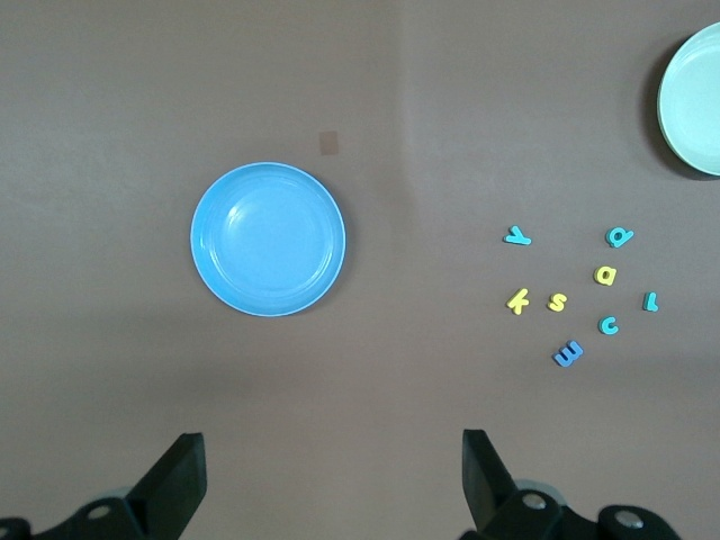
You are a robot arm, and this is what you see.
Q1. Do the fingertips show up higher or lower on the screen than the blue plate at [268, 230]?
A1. lower

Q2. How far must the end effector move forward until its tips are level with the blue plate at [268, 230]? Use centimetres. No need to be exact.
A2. approximately 42 cm

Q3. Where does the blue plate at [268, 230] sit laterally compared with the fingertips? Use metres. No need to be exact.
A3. left: 0.12 m

